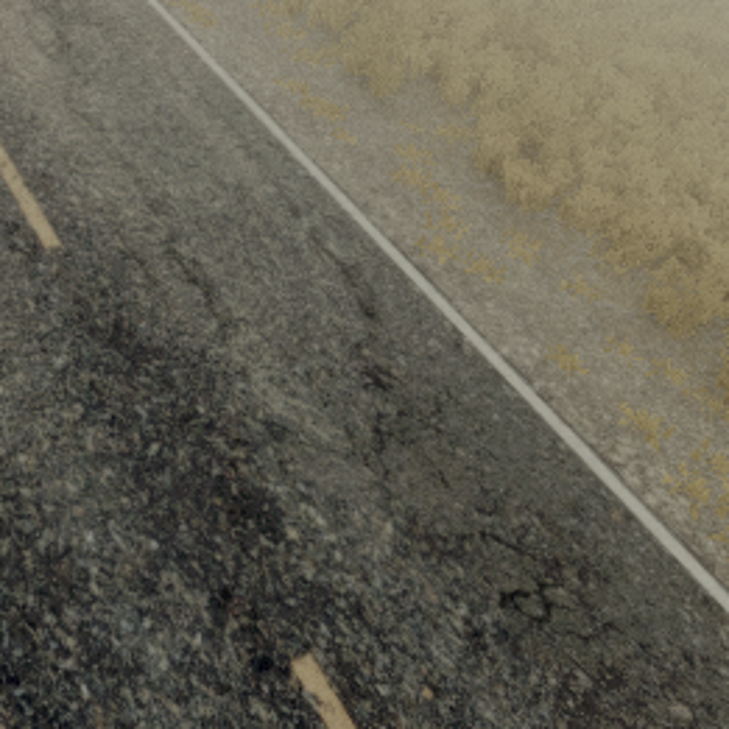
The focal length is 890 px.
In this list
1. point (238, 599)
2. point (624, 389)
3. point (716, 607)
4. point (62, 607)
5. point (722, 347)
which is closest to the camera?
point (62, 607)

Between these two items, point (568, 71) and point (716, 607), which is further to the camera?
point (568, 71)

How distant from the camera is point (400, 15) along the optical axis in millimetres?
16136

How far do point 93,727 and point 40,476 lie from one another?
2.20 metres

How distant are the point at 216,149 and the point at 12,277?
3.62 meters

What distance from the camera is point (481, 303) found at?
10.4 m

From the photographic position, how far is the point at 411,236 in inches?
438

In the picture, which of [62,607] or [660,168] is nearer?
[62,607]

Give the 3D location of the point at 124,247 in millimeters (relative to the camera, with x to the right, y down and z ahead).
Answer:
(-2548, -1183, 9284)

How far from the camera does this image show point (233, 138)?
11598mm

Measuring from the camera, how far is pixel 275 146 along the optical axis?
38.5ft

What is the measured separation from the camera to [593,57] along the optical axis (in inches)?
637

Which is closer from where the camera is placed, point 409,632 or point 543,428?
point 409,632

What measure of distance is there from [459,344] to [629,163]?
217 inches

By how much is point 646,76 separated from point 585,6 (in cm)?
250

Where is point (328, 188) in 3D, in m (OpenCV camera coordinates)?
(-0.52, -2.07, 11.25)

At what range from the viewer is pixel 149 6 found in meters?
14.1

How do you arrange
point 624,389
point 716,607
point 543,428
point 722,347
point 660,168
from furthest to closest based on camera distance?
point 660,168 > point 722,347 > point 624,389 > point 543,428 > point 716,607

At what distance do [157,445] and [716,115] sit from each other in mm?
12091

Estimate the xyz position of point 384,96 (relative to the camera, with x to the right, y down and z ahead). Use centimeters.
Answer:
(17, -376, 1363)

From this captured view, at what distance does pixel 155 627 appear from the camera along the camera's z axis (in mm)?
6027

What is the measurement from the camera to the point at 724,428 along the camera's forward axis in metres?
9.66

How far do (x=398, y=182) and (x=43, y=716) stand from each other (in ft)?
27.7
